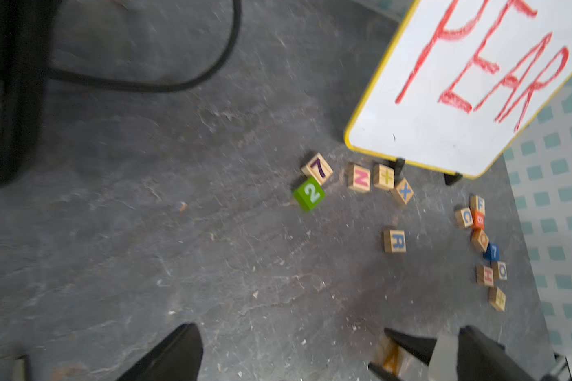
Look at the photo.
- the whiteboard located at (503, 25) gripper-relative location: 21.6 cm right, 10.3 cm up and 31.7 cm forward
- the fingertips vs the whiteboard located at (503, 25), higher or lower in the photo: lower
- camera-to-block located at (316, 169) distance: 34.7 cm
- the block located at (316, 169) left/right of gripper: left
